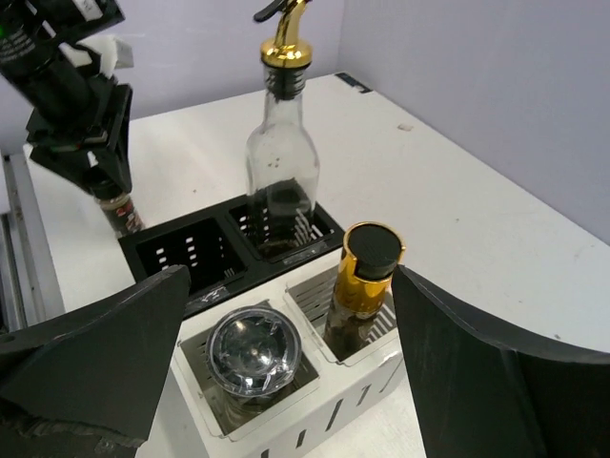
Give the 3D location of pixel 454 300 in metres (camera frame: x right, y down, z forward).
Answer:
(0.043, 0.019, 0.108)

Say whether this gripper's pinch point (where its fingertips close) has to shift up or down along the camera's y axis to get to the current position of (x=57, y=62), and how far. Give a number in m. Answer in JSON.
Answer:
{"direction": "up", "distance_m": 0.168}

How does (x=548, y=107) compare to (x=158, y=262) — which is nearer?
(x=158, y=262)

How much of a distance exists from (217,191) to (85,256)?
0.674 ft

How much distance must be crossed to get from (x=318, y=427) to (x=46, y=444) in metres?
0.255

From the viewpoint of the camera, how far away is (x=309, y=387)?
0.255 metres

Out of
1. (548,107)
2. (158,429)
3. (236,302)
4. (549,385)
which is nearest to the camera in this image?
(549,385)

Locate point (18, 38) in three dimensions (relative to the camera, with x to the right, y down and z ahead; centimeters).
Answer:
(-23.0, -15.7, 29.6)

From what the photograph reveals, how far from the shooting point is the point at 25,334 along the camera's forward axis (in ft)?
0.265

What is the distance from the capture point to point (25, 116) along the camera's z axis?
631 millimetres

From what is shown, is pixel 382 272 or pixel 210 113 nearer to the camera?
pixel 382 272

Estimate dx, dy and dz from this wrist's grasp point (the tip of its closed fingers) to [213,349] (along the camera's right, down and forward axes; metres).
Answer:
(-0.053, 0.057, 0.091)

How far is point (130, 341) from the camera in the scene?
10.2 cm

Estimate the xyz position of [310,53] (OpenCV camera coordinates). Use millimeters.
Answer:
(3, -119, 245)

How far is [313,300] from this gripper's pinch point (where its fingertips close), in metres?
0.208

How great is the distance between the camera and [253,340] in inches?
9.65

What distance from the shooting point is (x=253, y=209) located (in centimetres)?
33.5

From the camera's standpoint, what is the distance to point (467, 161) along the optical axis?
0.690 meters

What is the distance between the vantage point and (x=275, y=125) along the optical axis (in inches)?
10.95

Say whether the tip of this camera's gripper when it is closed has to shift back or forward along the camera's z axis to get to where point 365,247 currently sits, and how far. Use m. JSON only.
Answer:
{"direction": "forward", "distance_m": 0.112}

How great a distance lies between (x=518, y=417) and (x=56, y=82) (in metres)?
0.409

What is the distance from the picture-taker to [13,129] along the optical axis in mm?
634

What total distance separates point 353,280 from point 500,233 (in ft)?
1.302

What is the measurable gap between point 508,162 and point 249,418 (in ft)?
2.043

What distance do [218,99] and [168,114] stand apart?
12.9 cm

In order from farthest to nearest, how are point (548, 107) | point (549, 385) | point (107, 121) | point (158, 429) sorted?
point (548, 107) > point (107, 121) > point (158, 429) > point (549, 385)

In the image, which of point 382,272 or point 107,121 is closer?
point 382,272
